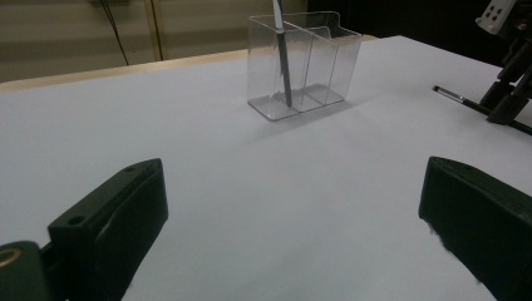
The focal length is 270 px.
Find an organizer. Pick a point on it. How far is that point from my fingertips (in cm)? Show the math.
Where the fingertips would meet: pixel (289, 168), depth ≈ 11.4 cm
Organizer: pixel (321, 44), depth ≈ 28.8 cm
Forward = object depth − fingertip depth = 28.8 − 11.4 = 17.4 cm
Right of the fingertips ≈ 4.9 cm
Down from the fingertips ≈ -12.0 cm
Straight-line distance = √(forward² + right² + down²) = √(17.4² + 4.9² + (-12.0)²) = 21.7 cm
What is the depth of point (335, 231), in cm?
20.1
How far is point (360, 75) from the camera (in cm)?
44.8
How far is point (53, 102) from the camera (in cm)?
32.2
